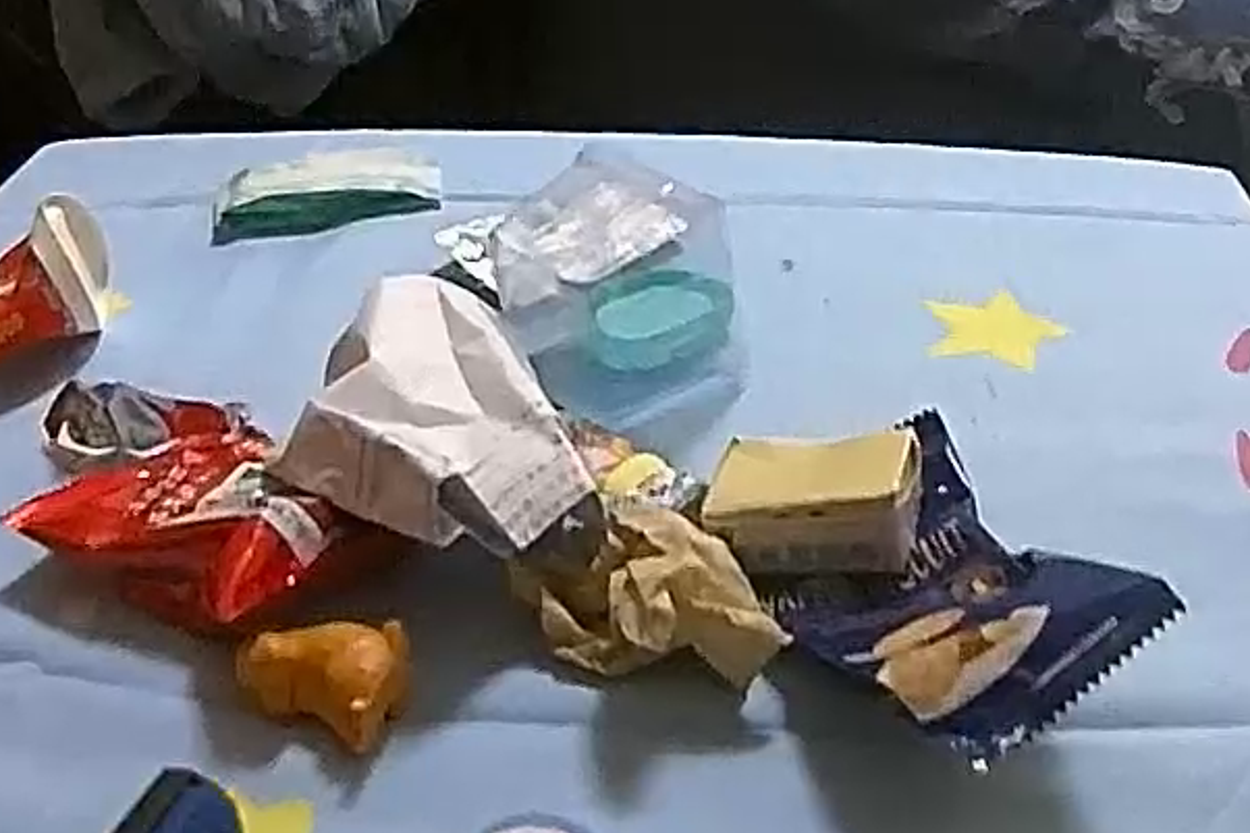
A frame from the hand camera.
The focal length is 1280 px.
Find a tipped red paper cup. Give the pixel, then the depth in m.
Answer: 11,318, 0.375 meters
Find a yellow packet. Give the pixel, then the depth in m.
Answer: 814,491, 0.313 meters
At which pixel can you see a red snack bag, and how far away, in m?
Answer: 187,536, 0.296 meters
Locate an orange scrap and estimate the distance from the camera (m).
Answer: 333,678, 0.269 meters
